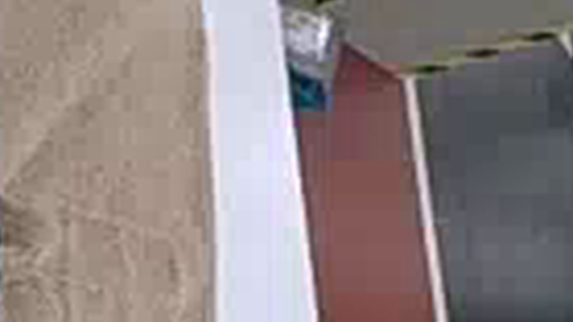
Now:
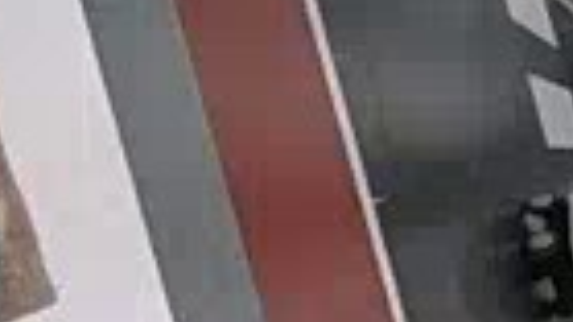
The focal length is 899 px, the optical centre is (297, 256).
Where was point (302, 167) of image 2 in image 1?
out of view
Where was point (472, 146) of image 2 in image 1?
out of view
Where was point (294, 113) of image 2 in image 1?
[391, 270]
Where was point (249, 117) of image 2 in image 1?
[349, 269]
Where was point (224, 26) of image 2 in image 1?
[339, 179]
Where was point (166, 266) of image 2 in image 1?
out of view
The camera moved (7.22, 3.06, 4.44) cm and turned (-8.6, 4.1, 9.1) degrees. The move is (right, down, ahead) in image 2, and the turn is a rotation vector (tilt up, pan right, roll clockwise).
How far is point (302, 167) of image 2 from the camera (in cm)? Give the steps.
Same point in image 1: out of view, so can't triangulate
Depth: about 264.7 cm
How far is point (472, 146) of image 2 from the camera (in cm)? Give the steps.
Same point in image 1: out of view, so can't triangulate
Depth: about 453.4 cm
